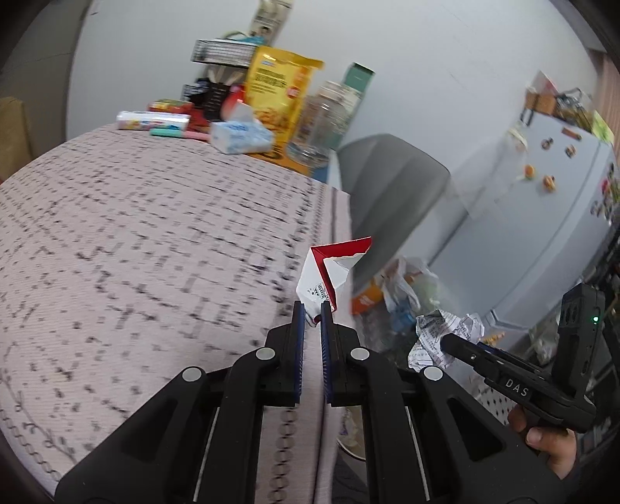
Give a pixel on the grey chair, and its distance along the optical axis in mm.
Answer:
(391, 194), 788 mm

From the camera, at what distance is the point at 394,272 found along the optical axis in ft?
3.561

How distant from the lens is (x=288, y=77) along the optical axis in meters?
0.552

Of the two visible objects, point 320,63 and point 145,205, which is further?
point 320,63

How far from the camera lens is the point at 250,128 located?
0.489 metres

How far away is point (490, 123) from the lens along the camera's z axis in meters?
0.731

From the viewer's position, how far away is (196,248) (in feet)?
0.818

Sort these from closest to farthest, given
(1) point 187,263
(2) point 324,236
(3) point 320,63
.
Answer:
(1) point 187,263
(2) point 324,236
(3) point 320,63

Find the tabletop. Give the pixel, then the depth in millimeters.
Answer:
(136, 240), 219 millimeters

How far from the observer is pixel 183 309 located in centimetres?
19.0

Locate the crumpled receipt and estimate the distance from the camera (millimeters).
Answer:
(431, 337), 183 millimeters

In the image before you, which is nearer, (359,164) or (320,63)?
(320,63)

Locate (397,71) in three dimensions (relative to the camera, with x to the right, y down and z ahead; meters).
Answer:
(0.350, -0.703, 0.706)

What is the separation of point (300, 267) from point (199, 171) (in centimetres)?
25.9

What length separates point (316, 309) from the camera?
144mm

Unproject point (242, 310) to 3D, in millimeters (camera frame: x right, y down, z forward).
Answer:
(-64, 59, 216)

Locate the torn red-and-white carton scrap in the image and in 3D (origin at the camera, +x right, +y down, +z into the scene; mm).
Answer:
(329, 275), at (13, 18, 153)

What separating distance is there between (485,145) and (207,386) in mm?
1226

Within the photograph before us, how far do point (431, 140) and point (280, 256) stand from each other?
921 millimetres

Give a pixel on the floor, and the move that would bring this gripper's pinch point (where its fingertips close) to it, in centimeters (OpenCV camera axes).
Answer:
[382,337], offset (34.6, 38.8, 91.0)

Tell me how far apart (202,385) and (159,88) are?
51.00 inches

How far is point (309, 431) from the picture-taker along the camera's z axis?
14.9 cm
